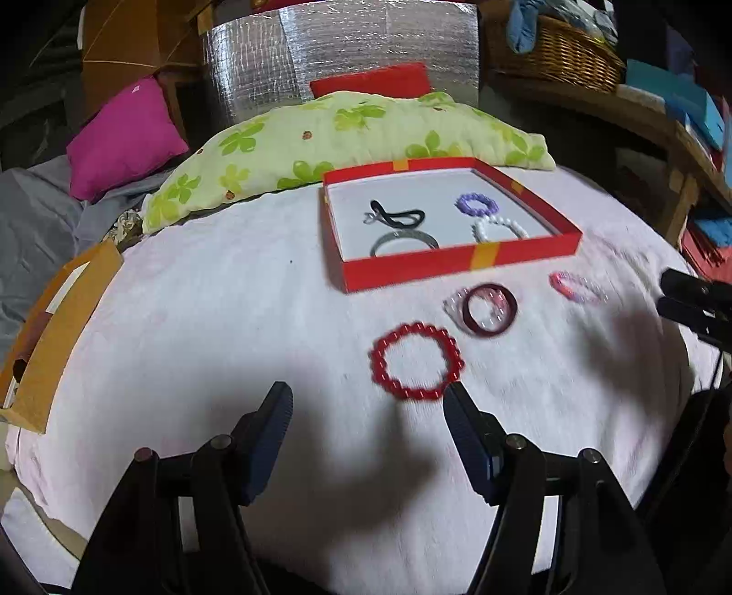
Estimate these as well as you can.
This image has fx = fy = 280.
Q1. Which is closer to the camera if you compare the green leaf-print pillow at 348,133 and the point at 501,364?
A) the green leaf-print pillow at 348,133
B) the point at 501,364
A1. B) the point at 501,364

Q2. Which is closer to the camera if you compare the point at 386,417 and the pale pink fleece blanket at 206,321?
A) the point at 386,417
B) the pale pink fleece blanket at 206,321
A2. A) the point at 386,417

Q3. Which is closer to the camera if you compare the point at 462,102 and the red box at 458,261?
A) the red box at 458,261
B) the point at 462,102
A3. A) the red box at 458,261

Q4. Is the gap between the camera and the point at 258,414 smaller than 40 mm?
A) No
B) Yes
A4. A) No

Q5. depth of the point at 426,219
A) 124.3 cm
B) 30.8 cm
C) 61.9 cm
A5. B) 30.8 cm

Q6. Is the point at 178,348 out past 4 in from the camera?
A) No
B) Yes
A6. B) Yes

